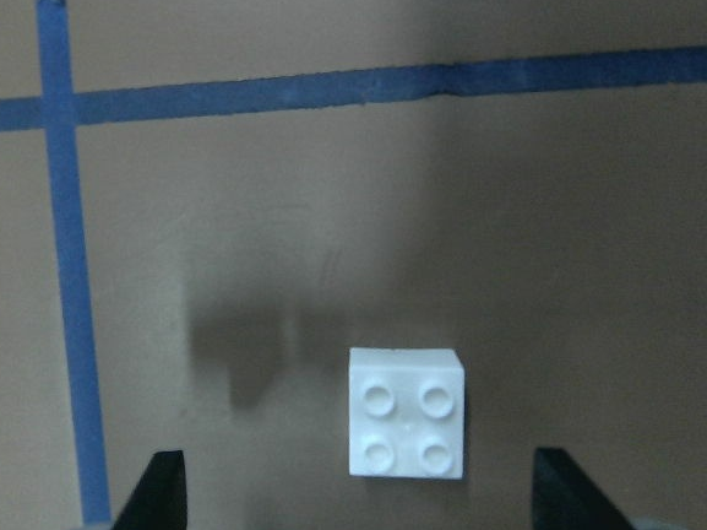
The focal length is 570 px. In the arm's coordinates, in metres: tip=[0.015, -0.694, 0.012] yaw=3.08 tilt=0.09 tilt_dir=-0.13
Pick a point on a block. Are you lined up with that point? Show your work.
Block: at (406, 390)
Going straight down, the gripper lands at: (362, 451)
Error right in the image: about 0.012 m
Error up in the image: about 0.018 m
Image right, in the arm's axes = (cos(yaw), sin(yaw)) = (cos(3.08), sin(3.08)) = (-0.998, 0.062)
Image up, in the arm's axes = (-sin(yaw), cos(yaw)) = (-0.062, -0.998)
Move = error right * image right + error up * image up = 0.012 * (-0.998, 0.062) + 0.018 * (-0.062, -0.998) = (-0.013, -0.017) m
Goal = tip + move = (0.015, -0.694) + (-0.013, -0.017) = (0.002, -0.711) m
Distance to move = sqrt((-0.013)^2 + (-0.017)^2) = 0.021 m
Lined up (within 0.02 m)? 0.021 >= 0.02, so no
